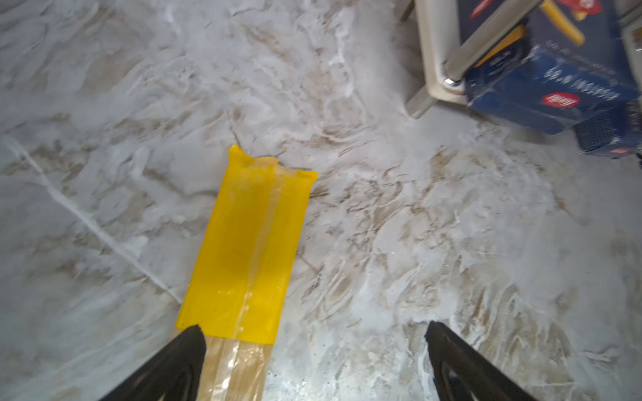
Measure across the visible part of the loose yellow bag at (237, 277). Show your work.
Real size ≈ 8.0 cm
Edge pixels: (194, 267), (286, 290)
Size in pixels = √((286 - 194)² + (290 - 267)²) = 95 px
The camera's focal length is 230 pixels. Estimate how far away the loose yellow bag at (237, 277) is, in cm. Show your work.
Depth = focal length × real size / size in pixels = 230 × 8.0 / 95 = 19.4 cm
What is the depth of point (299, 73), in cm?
28.9
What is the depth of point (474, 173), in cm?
33.2
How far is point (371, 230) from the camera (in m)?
0.265
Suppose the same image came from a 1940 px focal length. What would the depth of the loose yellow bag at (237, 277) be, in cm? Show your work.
Depth = focal length × real size / size in pixels = 1940 × 8.0 / 95 = 163.4 cm
